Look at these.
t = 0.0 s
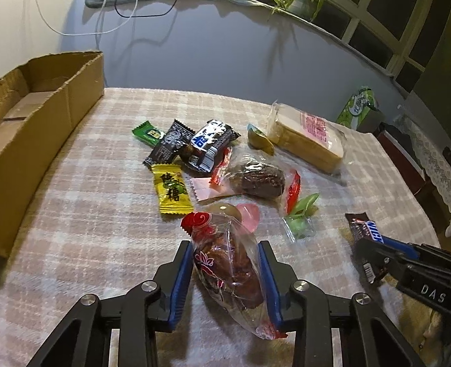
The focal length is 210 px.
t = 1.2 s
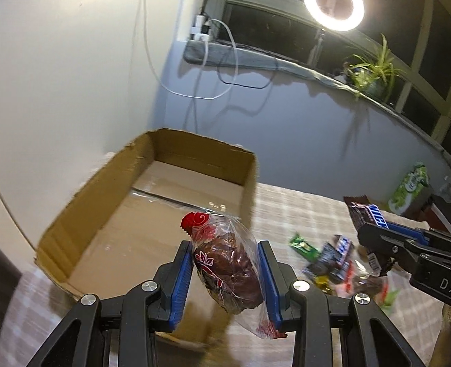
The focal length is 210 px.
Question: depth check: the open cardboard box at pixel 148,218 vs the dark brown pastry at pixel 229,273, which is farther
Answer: open cardboard box

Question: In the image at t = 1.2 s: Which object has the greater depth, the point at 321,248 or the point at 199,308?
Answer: point at 321,248

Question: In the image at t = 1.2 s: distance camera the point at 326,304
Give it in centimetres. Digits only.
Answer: 6.1

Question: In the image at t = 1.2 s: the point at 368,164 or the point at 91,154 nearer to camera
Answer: point at 91,154

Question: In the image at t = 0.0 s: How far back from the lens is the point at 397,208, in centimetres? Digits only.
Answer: 25.6

